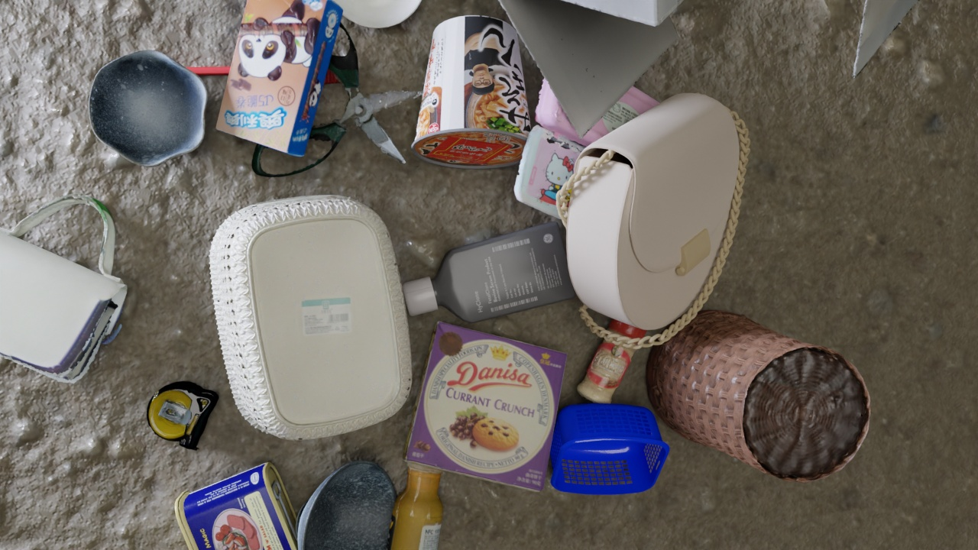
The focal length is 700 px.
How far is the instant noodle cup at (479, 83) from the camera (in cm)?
70.4
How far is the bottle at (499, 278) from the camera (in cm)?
74.2
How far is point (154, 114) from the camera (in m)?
0.663
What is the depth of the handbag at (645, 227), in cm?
69.5
